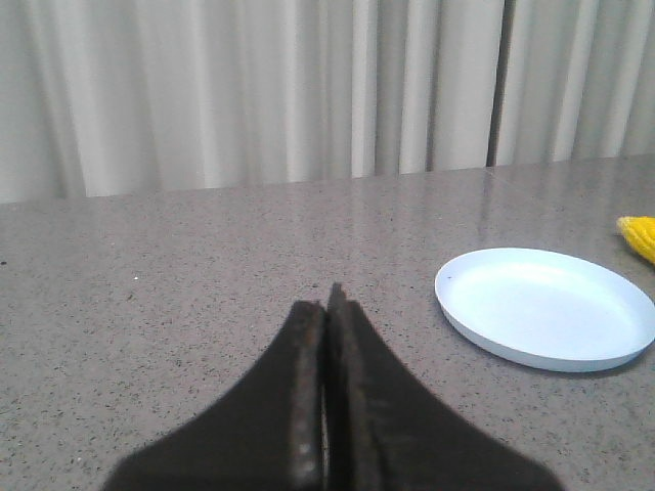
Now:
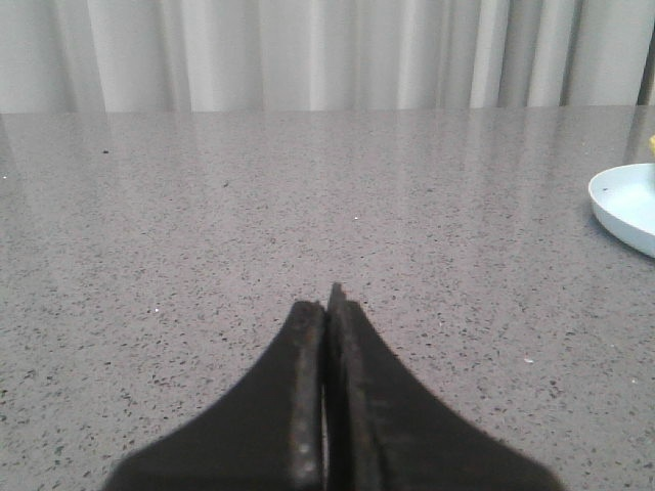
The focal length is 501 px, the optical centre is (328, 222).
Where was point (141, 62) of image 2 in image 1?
[32, 155]
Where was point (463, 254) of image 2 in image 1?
hidden
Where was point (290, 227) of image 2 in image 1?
[194, 344]
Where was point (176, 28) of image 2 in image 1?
[67, 121]
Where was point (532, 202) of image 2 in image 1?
[397, 292]
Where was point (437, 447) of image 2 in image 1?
on the gripper
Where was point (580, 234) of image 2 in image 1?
[430, 326]
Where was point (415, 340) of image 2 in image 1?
hidden
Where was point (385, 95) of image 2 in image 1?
[276, 170]
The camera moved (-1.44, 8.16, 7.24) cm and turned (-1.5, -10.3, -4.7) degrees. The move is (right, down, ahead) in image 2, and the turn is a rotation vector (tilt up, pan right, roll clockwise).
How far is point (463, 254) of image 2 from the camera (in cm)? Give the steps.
Same point in image 1: hidden, so can't triangulate
Depth ≈ 33.0 cm
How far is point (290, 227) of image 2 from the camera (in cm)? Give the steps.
Same point in image 1: (194, 344)
Lens distortion: small
Corrected for the turn = (194, 344) rotated by (1.5, 10.3, 4.7) degrees = (279, 319)
Shift in y = 319 - 227 = 92 px
Pixels from centre = 319 - 222 = 97 px
Depth = (focal length · move down - pixels from centre · move ahead) / shift = (501 · 8.16 - 97 · 7.24) / 92 = (4088.16 - 702.28) / 92 = 3385.88 / 92 = 36.8 cm
